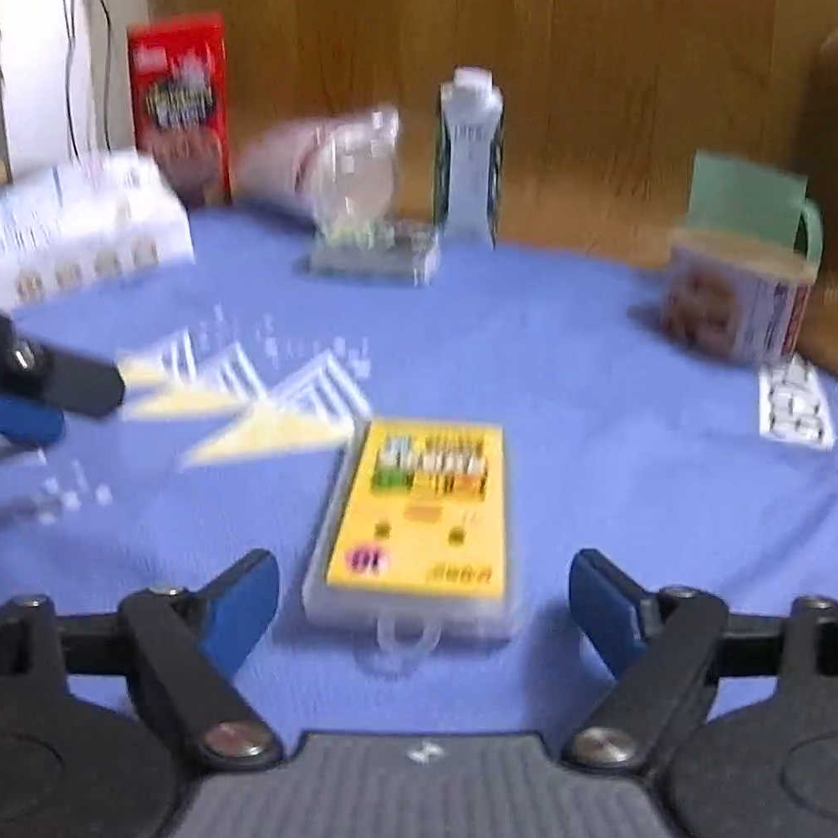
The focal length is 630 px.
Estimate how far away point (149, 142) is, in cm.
47.4
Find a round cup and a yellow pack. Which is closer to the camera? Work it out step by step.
Round cup: pixel (732, 304), depth ≈ 26.8 cm
Yellow pack: pixel (419, 521), depth ≈ 15.6 cm
Depths: 15.6 < 26.8
Answer: yellow pack
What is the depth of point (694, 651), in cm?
7.5
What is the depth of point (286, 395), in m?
0.235
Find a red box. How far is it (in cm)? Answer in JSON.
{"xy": [180, 112], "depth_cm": 46.8}
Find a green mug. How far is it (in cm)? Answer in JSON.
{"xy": [765, 204], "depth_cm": 31.9}
